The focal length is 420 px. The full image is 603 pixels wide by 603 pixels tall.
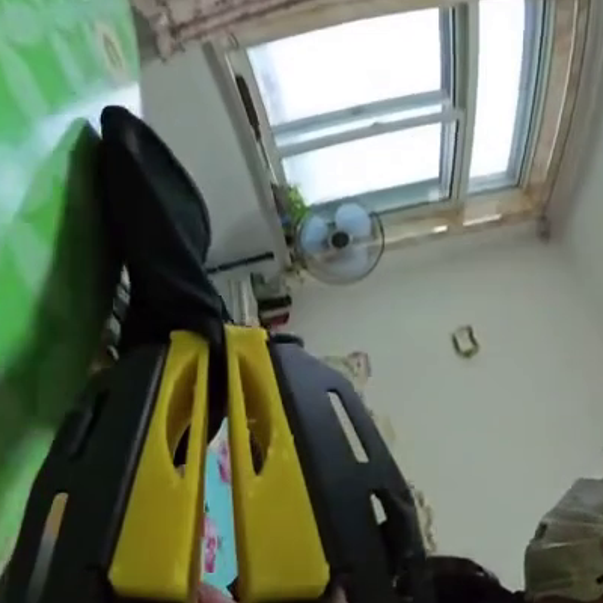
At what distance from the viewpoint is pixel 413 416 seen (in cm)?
320.8

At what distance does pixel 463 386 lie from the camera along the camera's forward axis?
3276 mm

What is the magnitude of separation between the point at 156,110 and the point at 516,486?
11.631ft

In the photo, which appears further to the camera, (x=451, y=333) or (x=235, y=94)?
(x=451, y=333)

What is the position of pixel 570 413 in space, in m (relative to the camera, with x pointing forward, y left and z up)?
(3.032, -2.190, -0.822)

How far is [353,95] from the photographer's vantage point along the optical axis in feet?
10.024

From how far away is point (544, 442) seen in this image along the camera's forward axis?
2.956 metres

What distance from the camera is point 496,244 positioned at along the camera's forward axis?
3.876 metres

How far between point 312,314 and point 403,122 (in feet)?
5.755

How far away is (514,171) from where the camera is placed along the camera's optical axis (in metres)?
3.749

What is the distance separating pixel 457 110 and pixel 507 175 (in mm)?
1154

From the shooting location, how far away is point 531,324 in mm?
3452

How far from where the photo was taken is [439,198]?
385.5 centimetres

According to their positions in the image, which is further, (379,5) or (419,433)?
(419,433)

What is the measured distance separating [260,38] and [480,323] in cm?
273.7

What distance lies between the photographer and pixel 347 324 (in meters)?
3.682

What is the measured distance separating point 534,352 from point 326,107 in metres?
2.540

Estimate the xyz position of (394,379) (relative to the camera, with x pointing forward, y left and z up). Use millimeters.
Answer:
(3380, -757, -607)

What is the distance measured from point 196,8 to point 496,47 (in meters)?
2.203

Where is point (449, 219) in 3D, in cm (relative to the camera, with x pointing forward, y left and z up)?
(385.5, -138.7, 75.5)
